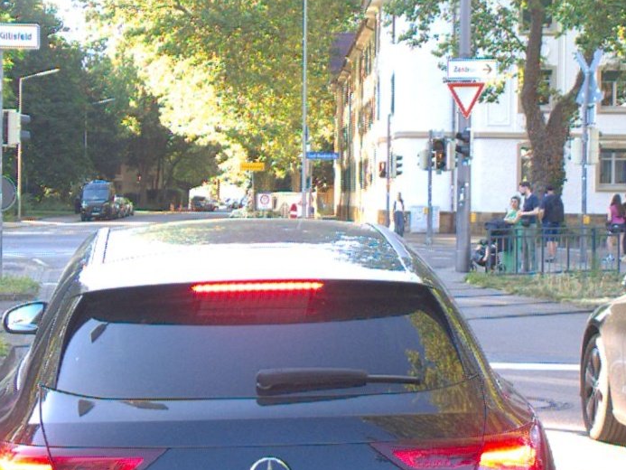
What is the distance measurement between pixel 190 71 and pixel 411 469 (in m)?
62.5

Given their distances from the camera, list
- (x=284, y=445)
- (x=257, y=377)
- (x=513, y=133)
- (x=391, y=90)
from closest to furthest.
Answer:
(x=284, y=445), (x=257, y=377), (x=513, y=133), (x=391, y=90)

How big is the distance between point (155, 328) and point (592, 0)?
33685 millimetres

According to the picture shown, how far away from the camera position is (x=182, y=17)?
204 feet

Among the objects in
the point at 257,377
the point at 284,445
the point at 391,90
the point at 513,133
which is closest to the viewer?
the point at 284,445

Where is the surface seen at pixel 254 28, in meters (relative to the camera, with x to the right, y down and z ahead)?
(-2.46, -8.26, 61.07)

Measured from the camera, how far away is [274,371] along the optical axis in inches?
149

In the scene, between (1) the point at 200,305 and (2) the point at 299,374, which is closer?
(2) the point at 299,374

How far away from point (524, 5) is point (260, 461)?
153ft

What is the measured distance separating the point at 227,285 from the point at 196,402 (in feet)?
1.22

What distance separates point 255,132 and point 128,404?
59055 mm

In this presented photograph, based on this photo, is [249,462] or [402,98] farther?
[402,98]

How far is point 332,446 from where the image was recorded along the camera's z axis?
12.1 ft

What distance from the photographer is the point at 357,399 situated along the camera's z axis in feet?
12.4

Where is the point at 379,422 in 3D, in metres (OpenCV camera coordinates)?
(0.16, 0.44, 3.61)

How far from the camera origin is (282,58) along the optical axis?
209 ft

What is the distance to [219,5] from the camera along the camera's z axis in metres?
62.0

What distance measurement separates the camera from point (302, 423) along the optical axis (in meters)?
3.67

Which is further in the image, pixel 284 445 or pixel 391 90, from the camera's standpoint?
pixel 391 90

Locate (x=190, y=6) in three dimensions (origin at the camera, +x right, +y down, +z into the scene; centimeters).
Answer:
(-619, -1093, 7282)

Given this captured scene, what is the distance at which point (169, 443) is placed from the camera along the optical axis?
361 cm

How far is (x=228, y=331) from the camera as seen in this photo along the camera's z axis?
157 inches

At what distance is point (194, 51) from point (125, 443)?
6654 centimetres
